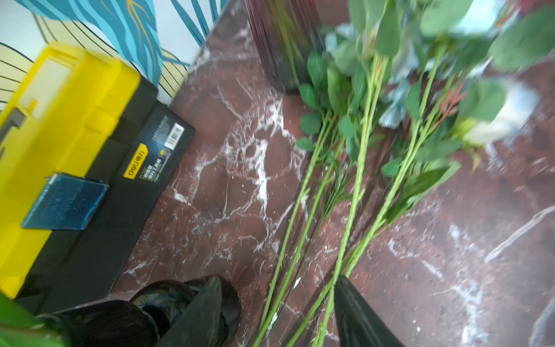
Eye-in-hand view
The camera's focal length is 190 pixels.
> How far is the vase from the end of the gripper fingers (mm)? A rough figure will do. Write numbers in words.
Two hundred sixty-two millimetres.
